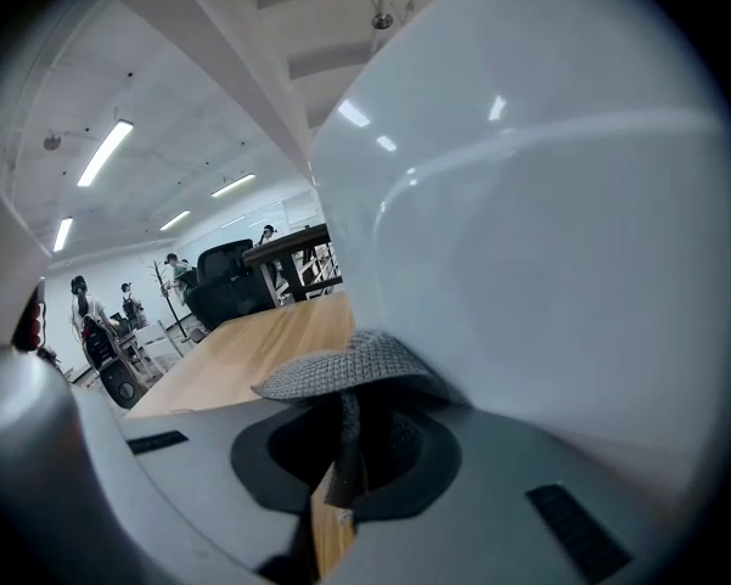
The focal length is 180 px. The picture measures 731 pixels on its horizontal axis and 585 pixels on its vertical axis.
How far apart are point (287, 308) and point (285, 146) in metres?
2.198

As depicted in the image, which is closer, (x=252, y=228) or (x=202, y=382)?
(x=202, y=382)

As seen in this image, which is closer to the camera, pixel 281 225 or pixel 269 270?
pixel 269 270

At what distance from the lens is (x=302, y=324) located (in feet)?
1.664

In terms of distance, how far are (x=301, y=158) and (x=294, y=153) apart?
0.791 ft

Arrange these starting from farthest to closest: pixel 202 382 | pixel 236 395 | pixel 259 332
pixel 259 332 > pixel 202 382 > pixel 236 395

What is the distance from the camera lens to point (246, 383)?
300 mm

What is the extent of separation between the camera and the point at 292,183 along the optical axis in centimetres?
446.3

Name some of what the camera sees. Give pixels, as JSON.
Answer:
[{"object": "grey cloth", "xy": [339, 371]}]

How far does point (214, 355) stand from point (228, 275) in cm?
48.0

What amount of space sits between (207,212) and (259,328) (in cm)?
625.8

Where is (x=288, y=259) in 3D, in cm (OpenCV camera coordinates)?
(-32.9, -14.3, 75.2)

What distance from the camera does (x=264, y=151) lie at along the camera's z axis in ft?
11.597

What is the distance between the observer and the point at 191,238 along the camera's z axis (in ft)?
14.783

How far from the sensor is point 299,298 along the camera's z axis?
80.6 cm

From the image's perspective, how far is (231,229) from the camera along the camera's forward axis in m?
4.675

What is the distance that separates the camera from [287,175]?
427.2cm

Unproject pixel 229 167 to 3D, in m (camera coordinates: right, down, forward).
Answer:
(-3.471, -3.270, 3.528)
